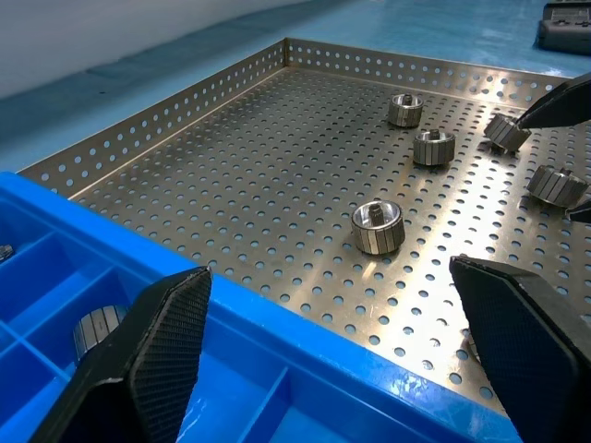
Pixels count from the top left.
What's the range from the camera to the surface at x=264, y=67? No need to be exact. 49 cm
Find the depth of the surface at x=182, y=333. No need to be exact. 8 cm
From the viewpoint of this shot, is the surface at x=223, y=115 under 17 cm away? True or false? false
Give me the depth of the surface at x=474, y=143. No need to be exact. 36 cm
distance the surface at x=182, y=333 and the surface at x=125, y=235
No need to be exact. 13 cm
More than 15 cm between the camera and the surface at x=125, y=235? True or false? true
